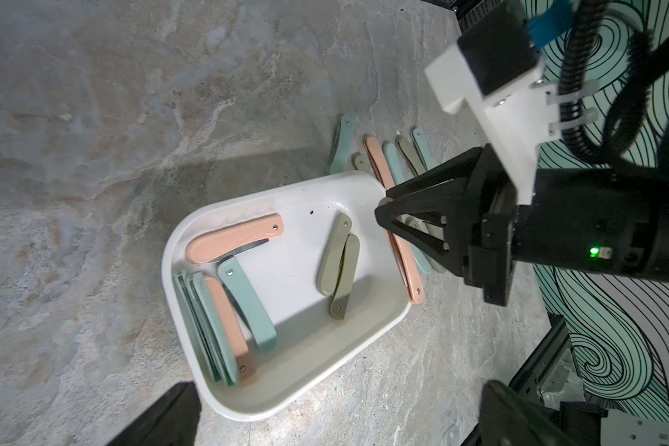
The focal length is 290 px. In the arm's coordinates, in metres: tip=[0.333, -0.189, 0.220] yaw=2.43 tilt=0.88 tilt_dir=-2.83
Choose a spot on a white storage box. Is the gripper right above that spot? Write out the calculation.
White storage box: at (282, 400)
Where the gripper would land: (220, 343)
Gap right in the image: about 0.044 m
Gap up in the image: about -0.040 m
Image right, in the arm's axes = (cos(yaw), sin(yaw)) = (cos(2.43), sin(2.43)) = (-0.757, 0.653)
Image up, in the arm's axes = (-sin(yaw), cos(yaw)) = (-0.653, -0.757)
Move = gap right * image right + gap up * image up = 0.044 * (-0.757, 0.653) + (-0.040) * (-0.653, -0.757) = (-0.007, 0.059) m
Goal = tip + move = (0.333, -0.189) + (-0.007, 0.059) = (0.326, -0.130) m
Length of the move = sqrt((-0.007)^2 + 0.059^2) = 0.059 m
Lined up (within 0.02 m)? 0.059 >= 0.02, so no
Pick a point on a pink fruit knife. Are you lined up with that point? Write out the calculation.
Pink fruit knife: at (406, 262)
Where the gripper would land: (220, 343)
Gap right in the image: about 0.198 m
Gap up in the image: about 0.077 m
Image right, in the arm's axes = (cos(yaw), sin(yaw)) = (cos(2.43), sin(2.43)) = (-0.757, 0.653)
Image up, in the arm's axes = (-sin(yaw), cos(yaw)) = (-0.653, -0.757)
Move = gap right * image right + gap up * image up = 0.198 * (-0.757, 0.653) + 0.077 * (-0.653, -0.757) = (-0.200, 0.071) m
Goal = tip + move = (0.333, -0.189) + (-0.200, 0.071) = (0.133, -0.118) m
Length of the move = sqrt((-0.200)^2 + 0.071^2) = 0.212 m
Lined up (within 0.02 m)? 0.212 >= 0.02, so no
